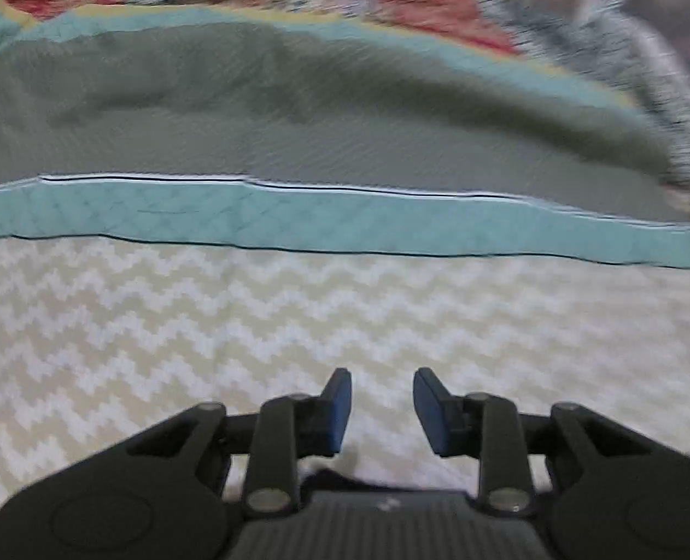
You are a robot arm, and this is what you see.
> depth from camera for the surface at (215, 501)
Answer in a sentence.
Relative to the camera, the surface at (215, 501) sits at a depth of 5.9 cm.
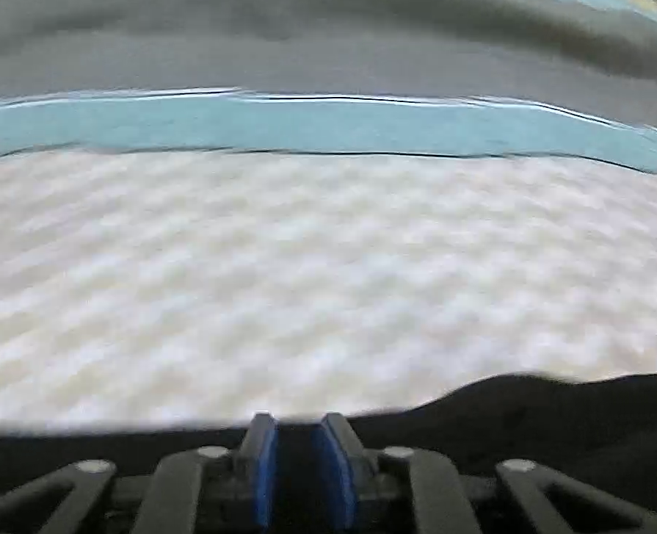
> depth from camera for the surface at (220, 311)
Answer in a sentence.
Relative to the camera, the surface at (220, 311) sits at a depth of 28.2 cm.
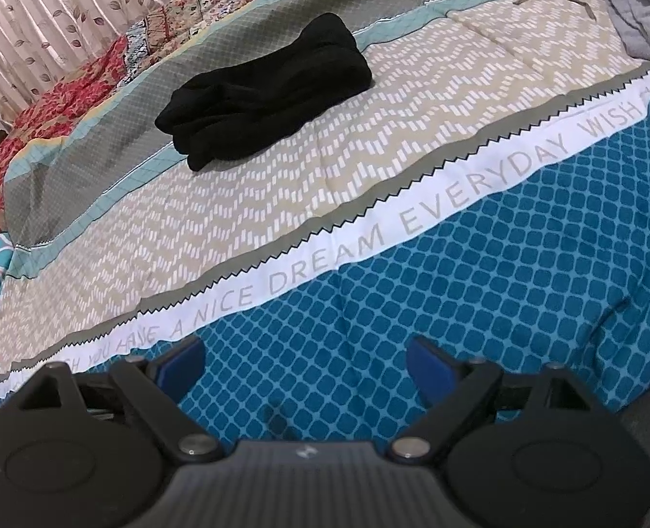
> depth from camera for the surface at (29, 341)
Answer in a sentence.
Relative to the camera, the surface at (29, 341) sits at a depth of 46.8 cm.
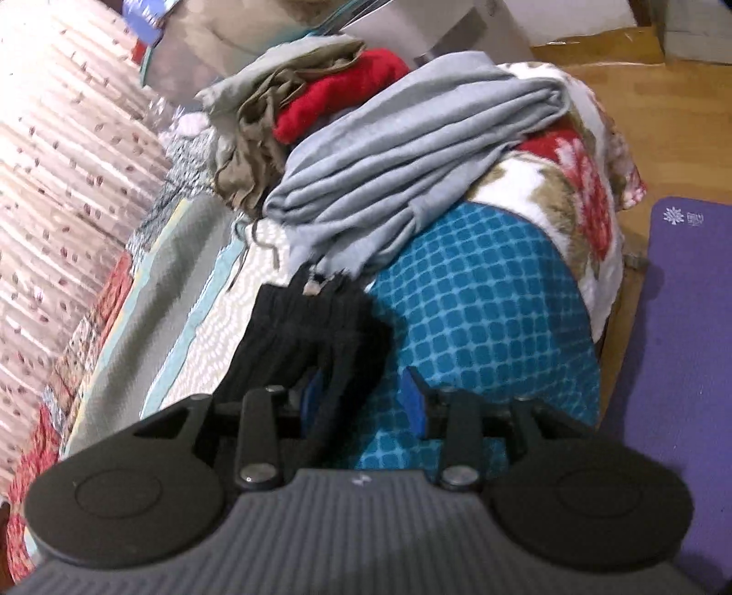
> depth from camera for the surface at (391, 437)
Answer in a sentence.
Relative to the camera, the surface at (391, 437) sits at a depth of 16.8 cm.
